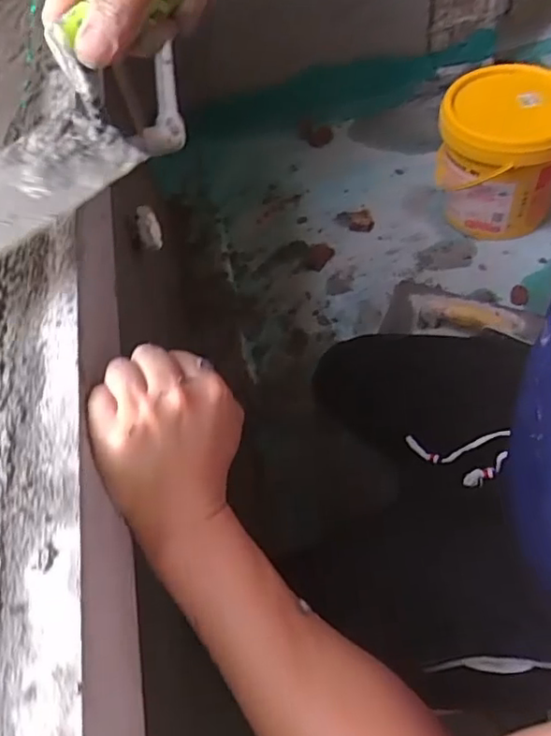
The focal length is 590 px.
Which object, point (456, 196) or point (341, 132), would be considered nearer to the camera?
point (456, 196)

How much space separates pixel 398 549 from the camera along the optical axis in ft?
2.11

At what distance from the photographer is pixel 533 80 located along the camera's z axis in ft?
3.45

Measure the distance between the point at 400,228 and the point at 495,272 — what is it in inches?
8.79

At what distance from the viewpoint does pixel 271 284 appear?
1.20m

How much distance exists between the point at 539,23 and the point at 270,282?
3.594ft

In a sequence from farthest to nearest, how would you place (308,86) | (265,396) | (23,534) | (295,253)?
(308,86), (295,253), (265,396), (23,534)

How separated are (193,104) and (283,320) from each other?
575 mm

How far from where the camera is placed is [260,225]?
128.8 centimetres

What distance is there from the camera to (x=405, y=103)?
4.812 ft

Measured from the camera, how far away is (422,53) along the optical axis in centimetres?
140.3

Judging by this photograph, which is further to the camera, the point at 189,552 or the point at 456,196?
the point at 456,196

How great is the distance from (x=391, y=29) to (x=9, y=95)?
3.578 ft

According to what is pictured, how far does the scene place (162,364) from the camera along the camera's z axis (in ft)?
1.14

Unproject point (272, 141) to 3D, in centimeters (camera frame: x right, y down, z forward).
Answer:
(-0.7, -55.3, 142.4)

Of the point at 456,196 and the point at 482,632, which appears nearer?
the point at 482,632

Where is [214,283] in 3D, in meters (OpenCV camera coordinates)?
(-0.122, -0.171, 1.189)

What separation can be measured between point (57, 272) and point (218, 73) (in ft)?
3.56

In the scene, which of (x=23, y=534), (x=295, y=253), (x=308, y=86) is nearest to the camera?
(x=23, y=534)

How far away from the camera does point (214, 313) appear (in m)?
1.13

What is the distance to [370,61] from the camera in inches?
54.62

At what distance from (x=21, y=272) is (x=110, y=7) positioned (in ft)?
0.56

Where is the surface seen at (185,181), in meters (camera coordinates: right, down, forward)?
(-0.200, -0.417, 1.308)
